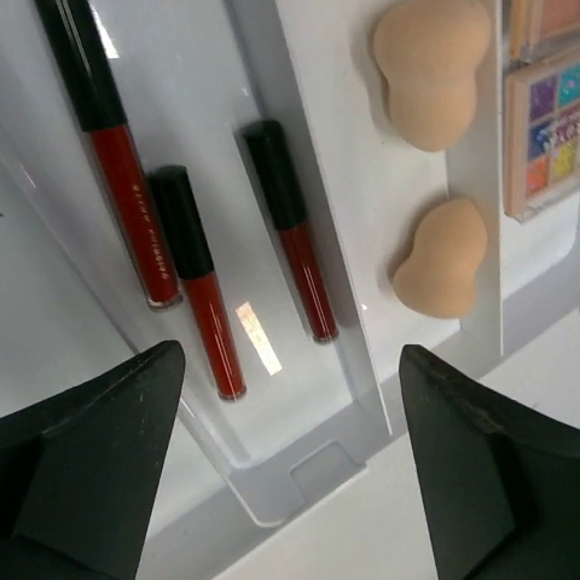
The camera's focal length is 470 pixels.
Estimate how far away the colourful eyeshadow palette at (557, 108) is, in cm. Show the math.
Real span ≈ 7.3 cm
Endpoints: (536, 211), (570, 50)
Apparent span = sqrt((570 - 536)^2 + (211 - 50)^2) = 165 px
Depth = focal length * real span / apparent span = 470 * 7.3 / 165 = 20.8 cm
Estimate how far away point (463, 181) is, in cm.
21.8
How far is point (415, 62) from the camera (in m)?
0.156
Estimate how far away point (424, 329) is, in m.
0.272
